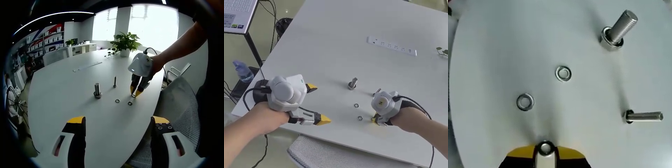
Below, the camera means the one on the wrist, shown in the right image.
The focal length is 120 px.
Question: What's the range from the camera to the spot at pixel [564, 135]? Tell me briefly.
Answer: The depth of the spot at pixel [564, 135] is 0.117m.

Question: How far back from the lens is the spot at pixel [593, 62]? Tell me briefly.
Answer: The camera is separated from the spot at pixel [593, 62] by 0.145m.

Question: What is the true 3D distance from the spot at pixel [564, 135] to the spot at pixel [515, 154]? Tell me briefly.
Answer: The distance separating the spot at pixel [564, 135] and the spot at pixel [515, 154] is roughly 0.059m.

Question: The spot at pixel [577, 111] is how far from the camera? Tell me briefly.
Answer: The spot at pixel [577, 111] appears at a camera distance of 0.126m.

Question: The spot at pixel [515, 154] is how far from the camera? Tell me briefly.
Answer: In this image, the depth of the spot at pixel [515, 154] is roughly 0.073m.

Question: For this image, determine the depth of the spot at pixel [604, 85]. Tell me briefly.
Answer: The estimated depth of the spot at pixel [604, 85] from the camera is 0.139m.

